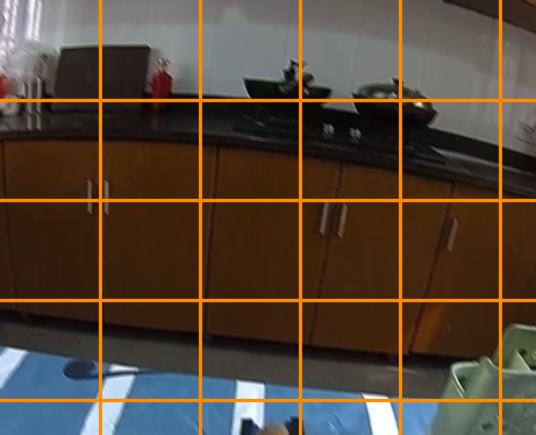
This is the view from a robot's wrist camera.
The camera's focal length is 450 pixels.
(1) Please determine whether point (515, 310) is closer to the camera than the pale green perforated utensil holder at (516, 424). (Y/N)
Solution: N
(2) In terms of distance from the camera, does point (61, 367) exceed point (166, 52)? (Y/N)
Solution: N
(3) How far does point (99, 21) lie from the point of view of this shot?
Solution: ~6 ft
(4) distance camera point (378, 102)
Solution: ~5 ft
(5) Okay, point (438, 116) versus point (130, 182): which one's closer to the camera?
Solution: point (130, 182)
